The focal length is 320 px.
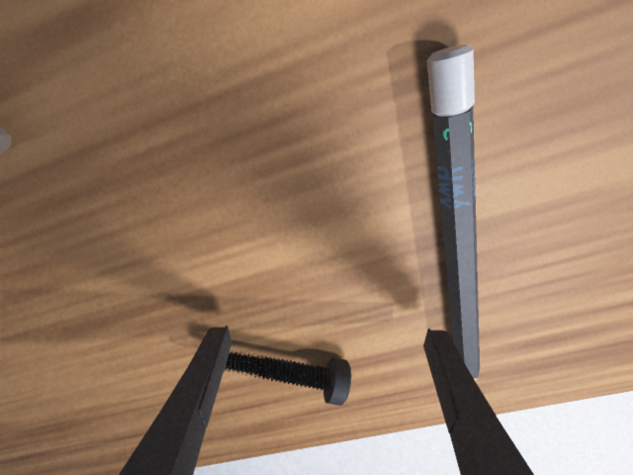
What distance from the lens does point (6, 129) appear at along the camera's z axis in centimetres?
7.7

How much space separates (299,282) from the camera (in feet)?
0.333

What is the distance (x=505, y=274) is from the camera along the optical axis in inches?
3.91

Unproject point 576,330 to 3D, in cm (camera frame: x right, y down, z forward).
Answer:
(9.0, 3.2, 11.2)

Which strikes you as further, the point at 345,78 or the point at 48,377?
the point at 48,377

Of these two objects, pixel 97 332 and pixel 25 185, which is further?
pixel 97 332

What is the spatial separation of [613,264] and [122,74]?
0.141 meters

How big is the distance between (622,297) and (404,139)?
9.2 centimetres

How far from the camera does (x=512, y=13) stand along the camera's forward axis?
65 mm

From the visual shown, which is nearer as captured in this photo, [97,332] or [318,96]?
[318,96]

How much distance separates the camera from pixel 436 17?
0.213 feet

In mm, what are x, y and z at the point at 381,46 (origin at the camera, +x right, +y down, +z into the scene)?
(14, -40, 68)

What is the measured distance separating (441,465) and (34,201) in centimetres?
20.4

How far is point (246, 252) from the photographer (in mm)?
96

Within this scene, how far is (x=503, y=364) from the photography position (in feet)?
0.401

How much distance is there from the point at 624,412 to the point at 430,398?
0.086m

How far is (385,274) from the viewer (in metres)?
0.100
